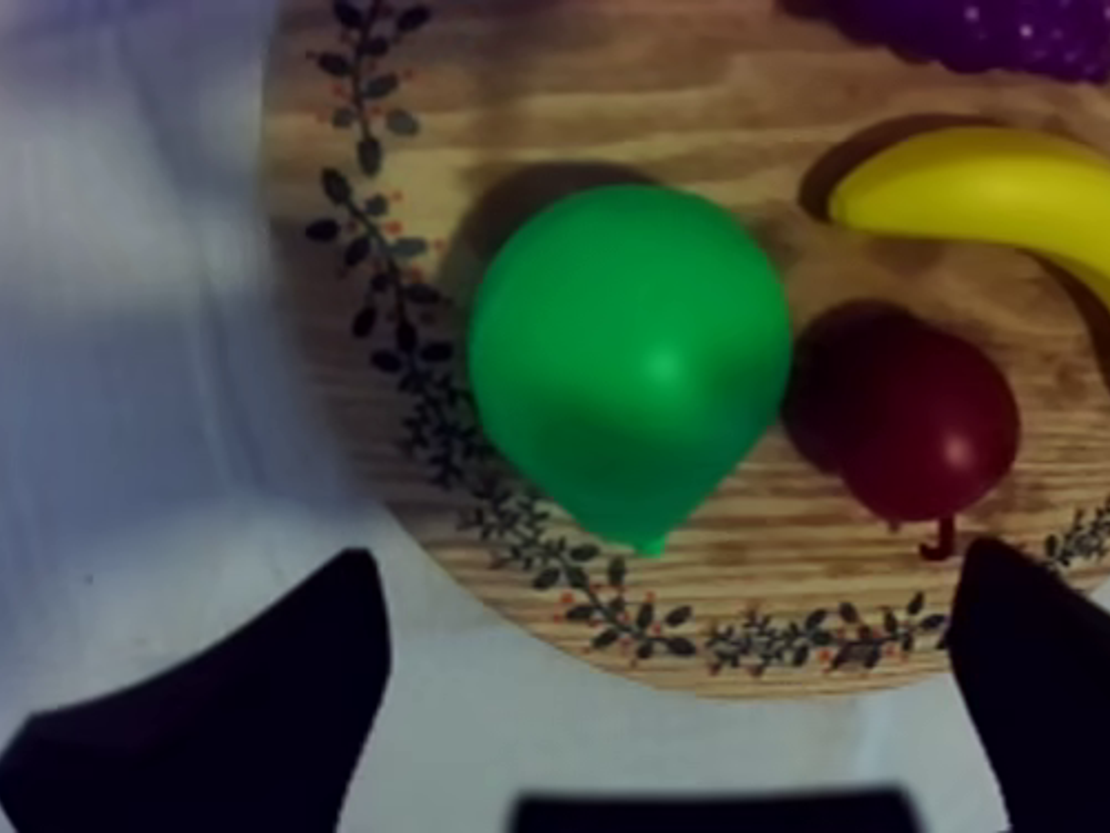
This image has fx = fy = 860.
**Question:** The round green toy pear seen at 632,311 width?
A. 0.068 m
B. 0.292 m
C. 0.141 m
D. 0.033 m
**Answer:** A. 0.068 m

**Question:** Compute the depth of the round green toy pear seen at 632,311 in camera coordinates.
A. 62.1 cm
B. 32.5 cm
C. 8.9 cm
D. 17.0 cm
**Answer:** D. 17.0 cm

